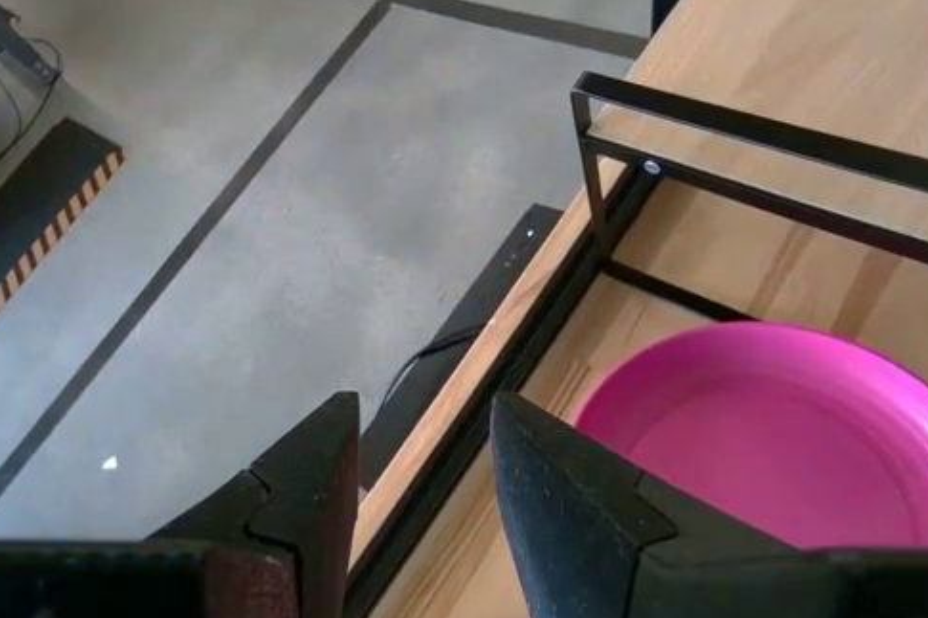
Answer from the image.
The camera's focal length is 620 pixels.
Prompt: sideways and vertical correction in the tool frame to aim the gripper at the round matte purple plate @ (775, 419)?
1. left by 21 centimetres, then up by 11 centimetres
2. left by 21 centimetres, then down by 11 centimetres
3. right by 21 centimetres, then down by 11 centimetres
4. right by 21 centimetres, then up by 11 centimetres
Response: 3. right by 21 centimetres, then down by 11 centimetres

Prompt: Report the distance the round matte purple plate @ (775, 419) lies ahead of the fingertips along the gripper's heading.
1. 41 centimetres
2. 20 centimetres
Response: 2. 20 centimetres

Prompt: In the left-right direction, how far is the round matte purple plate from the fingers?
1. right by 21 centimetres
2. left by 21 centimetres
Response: 1. right by 21 centimetres

